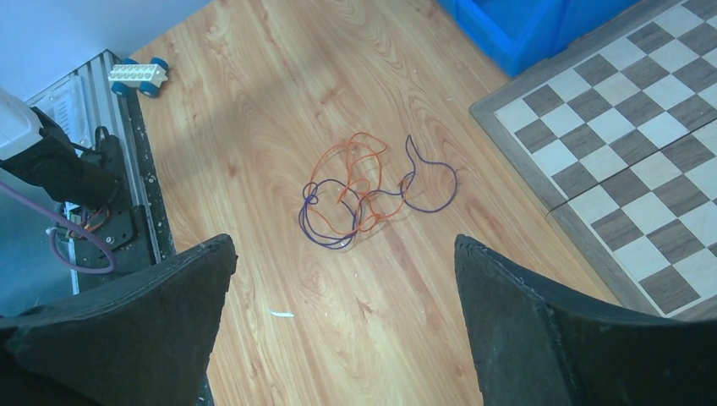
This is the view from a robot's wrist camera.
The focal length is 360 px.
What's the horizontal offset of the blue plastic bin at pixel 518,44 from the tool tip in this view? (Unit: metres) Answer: Just about 0.172 metres right.
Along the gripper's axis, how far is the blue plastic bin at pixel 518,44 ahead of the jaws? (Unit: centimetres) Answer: 27.7 centimetres.
